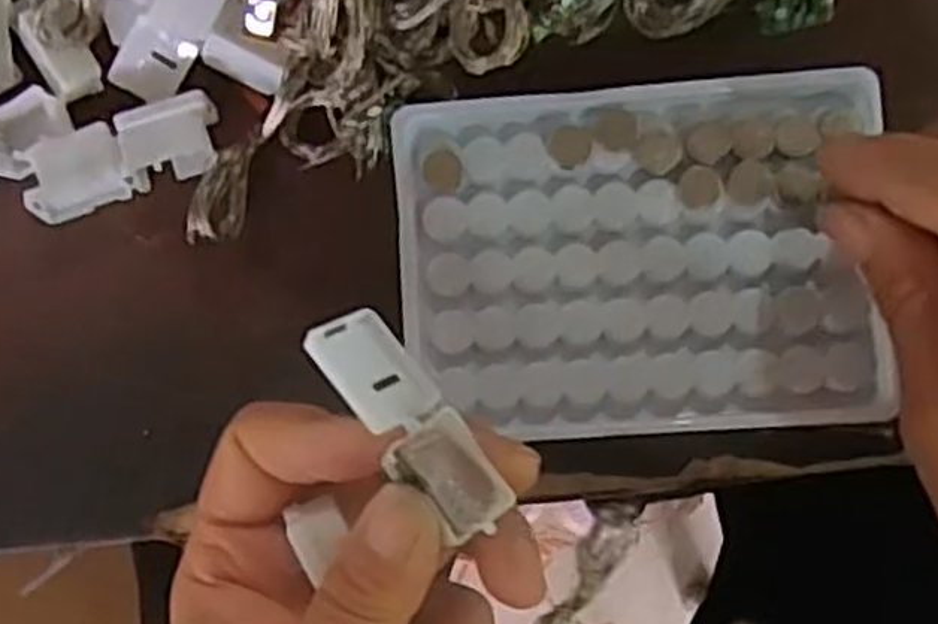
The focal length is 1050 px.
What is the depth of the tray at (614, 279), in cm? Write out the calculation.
Endpoints: (403, 336), (888, 339)
Real size ≈ 13.2 cm
Apparent size = √((888 − 403)² + (339 − 336)²) = 485 px
Depth = focal length × real size ÷ apparent size = 1050 × 13.2 ÷ 485 = 28.6 cm
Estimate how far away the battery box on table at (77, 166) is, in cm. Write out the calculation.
Endpoints: (23, 195), (122, 161)
Real size ≈ 3.1 cm
Apparent size = √((122 − 23)² + (195 − 161)²) = 105 px
Depth = focal length × real size ÷ apparent size = 1050 × 3.1 ÷ 105 = 31.0 cm
